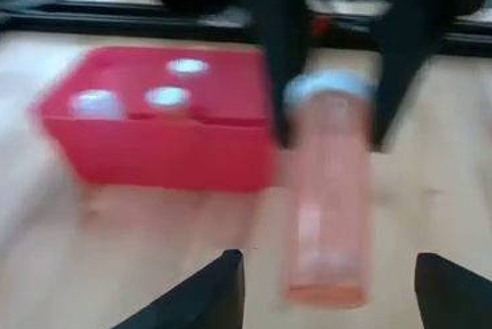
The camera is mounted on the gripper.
Operator: After turning the picture upside down, would the white cap near (333,79) end up nearer the bottom edge than the orange-tinted bottle near (326,269)?
Robot: Yes.
Operator: For the white cap near (333,79) to come early in a sideways sweep across the picture, which side should the sweep start on, right or left?
Robot: Right.
Operator: If this photo were flipped upside down, would the white cap near (333,79) appear below the orange-tinted bottle near (326,269)?
Robot: Yes.
Operator: Assuming grippers parked at each side edge of the image and the closer one picks things up, will the left gripper pick up the orange-tinted bottle near (326,269)?
Robot: No.
Operator: If the camera pans left, does the orange-tinted bottle near (326,269) leave the frame later or earlier than whatever is at the centre right now?
Robot: Earlier.
